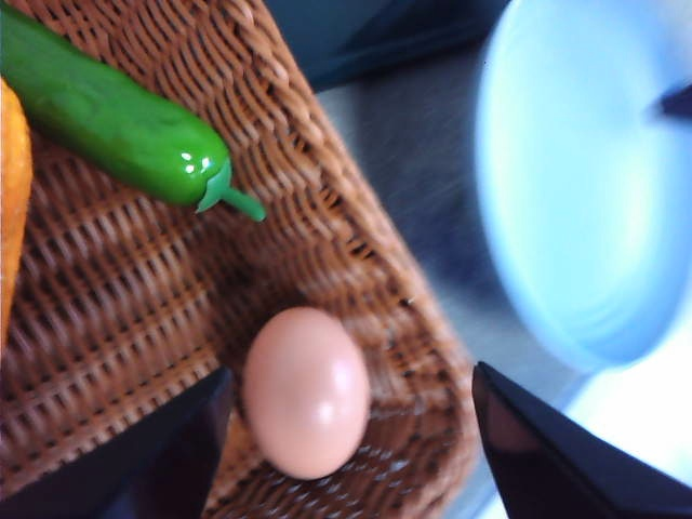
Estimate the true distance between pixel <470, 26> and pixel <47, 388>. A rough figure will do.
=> 28 centimetres
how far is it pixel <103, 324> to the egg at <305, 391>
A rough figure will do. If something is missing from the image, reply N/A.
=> 8 centimetres
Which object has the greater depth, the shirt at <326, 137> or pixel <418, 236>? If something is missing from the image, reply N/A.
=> N/A
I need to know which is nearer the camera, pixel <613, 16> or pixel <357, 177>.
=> pixel <357, 177>
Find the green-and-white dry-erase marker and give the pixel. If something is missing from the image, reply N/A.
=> N/A
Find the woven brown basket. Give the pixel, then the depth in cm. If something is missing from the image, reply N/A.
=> <325, 205>, 18 centimetres
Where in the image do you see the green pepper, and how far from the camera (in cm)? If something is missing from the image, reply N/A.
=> <109, 115>, 16 centimetres
